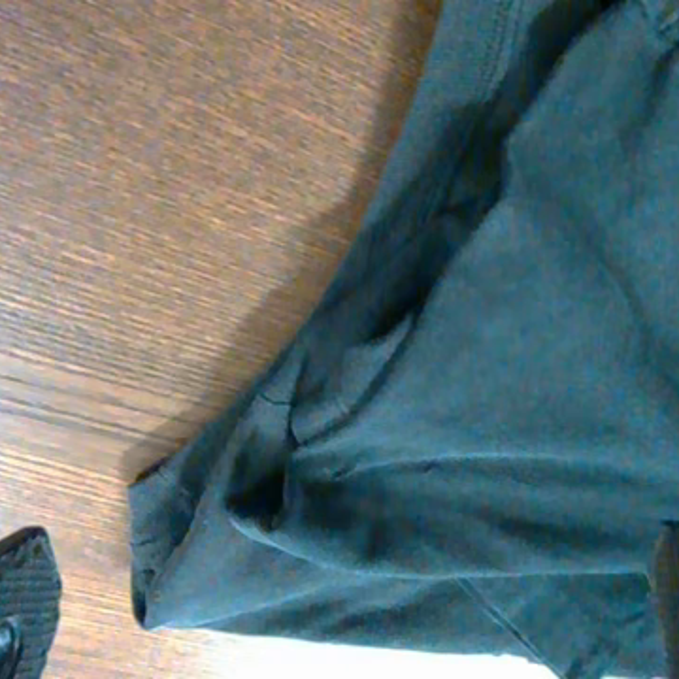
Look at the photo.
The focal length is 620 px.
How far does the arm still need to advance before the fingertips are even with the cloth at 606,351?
10.3 centimeters

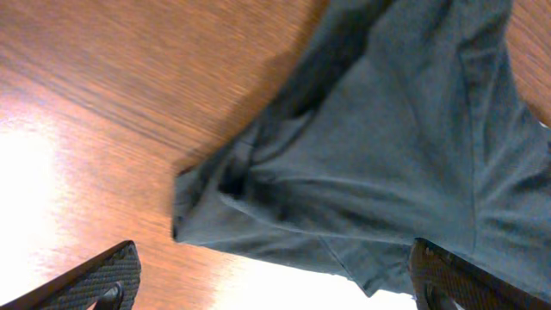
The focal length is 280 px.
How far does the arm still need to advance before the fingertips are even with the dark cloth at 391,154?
11.3 centimeters

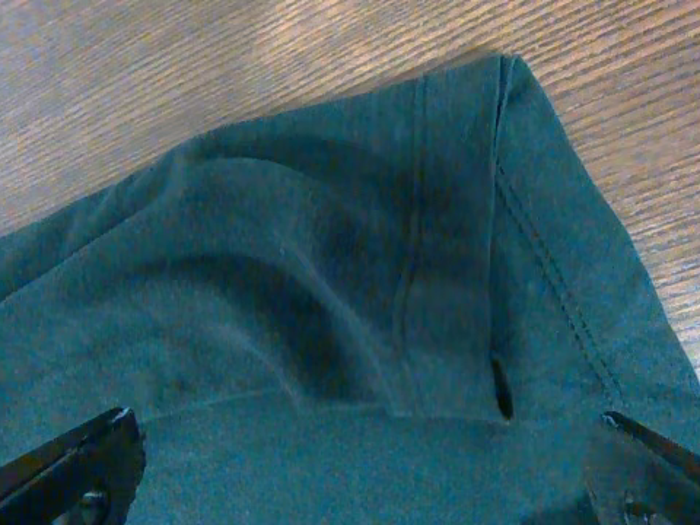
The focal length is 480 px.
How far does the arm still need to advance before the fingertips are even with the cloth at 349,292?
5.4 centimeters

